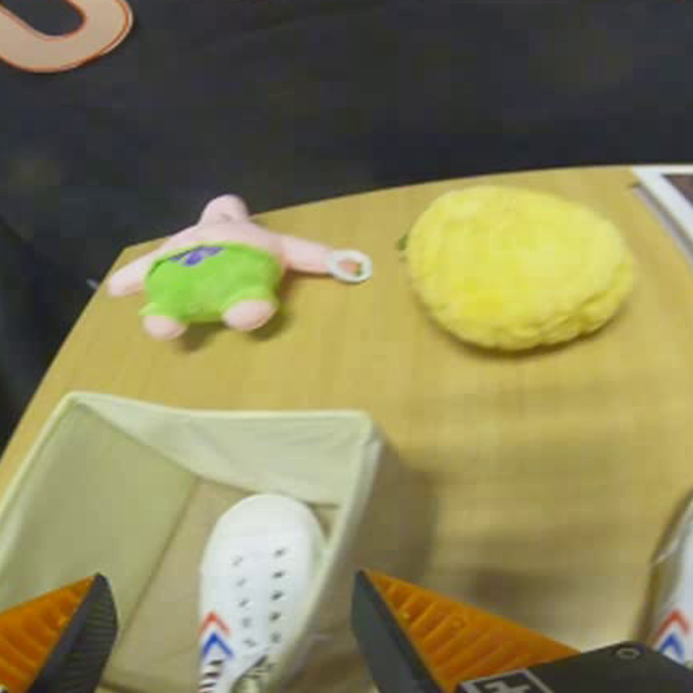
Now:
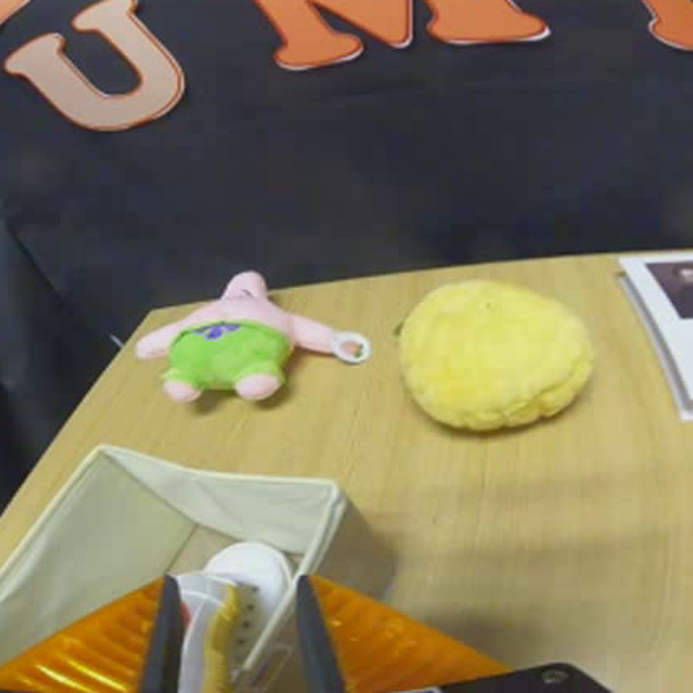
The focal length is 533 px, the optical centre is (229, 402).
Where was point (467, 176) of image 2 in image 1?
[456, 81]
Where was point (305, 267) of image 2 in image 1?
[287, 191]
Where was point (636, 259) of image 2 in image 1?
[650, 170]
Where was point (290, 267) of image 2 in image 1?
[271, 191]
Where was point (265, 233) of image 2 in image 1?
[240, 158]
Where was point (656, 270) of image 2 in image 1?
[674, 181]
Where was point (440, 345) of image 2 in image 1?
[458, 253]
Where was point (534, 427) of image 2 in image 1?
[573, 345]
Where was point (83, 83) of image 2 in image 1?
[24, 29]
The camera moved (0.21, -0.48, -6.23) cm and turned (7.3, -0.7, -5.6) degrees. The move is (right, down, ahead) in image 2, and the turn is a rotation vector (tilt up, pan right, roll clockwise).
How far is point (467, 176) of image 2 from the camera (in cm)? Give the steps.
Match in image 1: (456, 81)
Lens distortion: too large to triangulate
Depth ≈ 57.6 cm
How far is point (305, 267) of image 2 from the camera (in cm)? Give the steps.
Match in image 1: (287, 191)
Lens distortion: too large to triangulate
Depth ≈ 79.8 cm
